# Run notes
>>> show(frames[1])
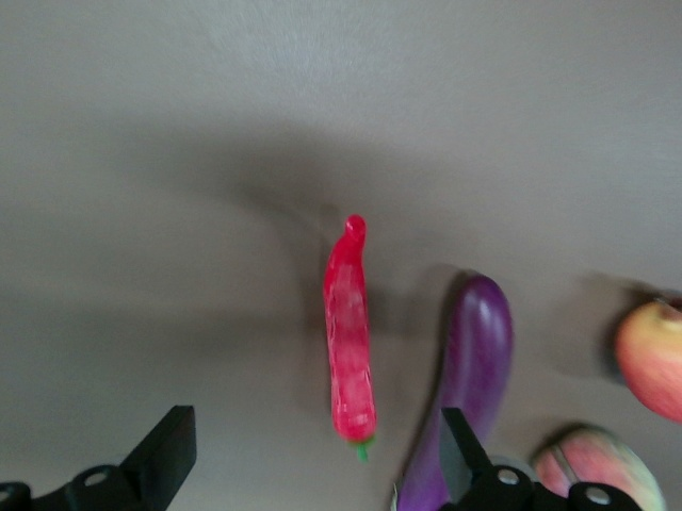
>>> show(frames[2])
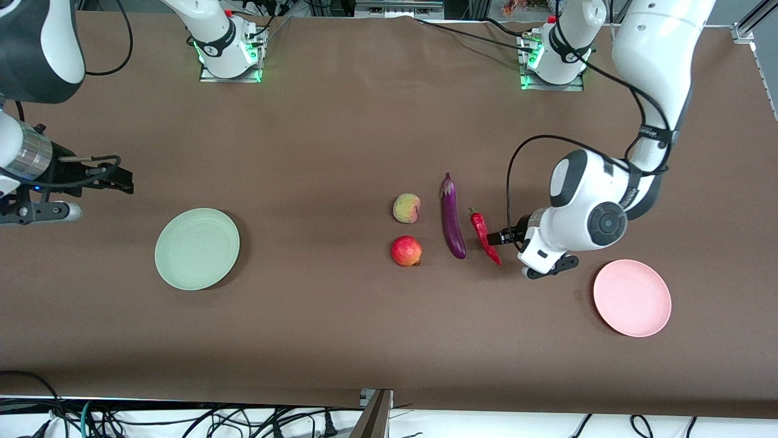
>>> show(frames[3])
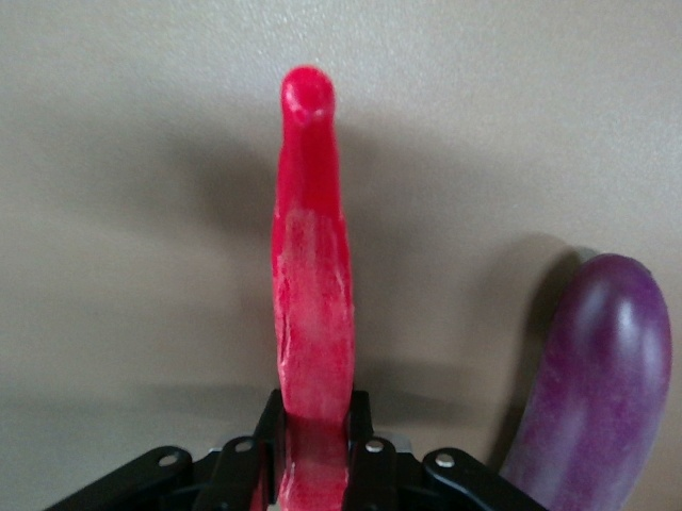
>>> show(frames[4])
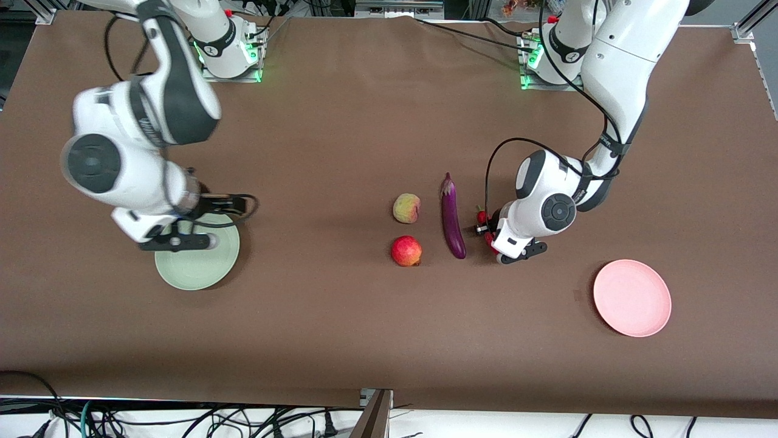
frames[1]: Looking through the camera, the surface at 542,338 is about 288 millimetres away.
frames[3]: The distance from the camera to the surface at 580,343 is 126 millimetres.
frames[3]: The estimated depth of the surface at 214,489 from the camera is 91 millimetres.
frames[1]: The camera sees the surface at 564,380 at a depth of 305 millimetres.
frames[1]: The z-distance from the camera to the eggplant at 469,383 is 255 millimetres.
